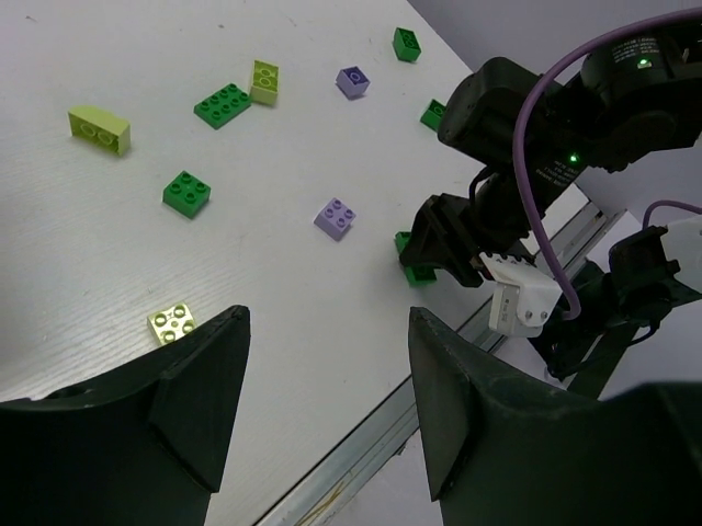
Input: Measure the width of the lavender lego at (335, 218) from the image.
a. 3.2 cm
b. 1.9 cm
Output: a.
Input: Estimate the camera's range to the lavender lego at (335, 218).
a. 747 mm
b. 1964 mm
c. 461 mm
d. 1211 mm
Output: c.
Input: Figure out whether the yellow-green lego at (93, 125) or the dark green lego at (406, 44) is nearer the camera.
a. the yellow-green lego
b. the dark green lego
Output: a.
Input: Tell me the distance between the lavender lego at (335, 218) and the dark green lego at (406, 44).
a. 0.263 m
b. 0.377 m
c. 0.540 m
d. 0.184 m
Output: b.
